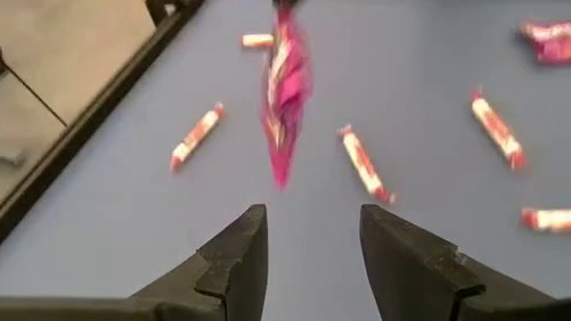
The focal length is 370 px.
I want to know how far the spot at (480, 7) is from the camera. 17.7 inches
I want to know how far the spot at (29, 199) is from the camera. 14.2 inches
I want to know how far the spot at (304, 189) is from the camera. 12.7 inches
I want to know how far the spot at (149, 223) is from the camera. 12.9 inches
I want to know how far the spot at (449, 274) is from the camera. 2.6 inches
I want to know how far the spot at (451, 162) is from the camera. 12.4 inches
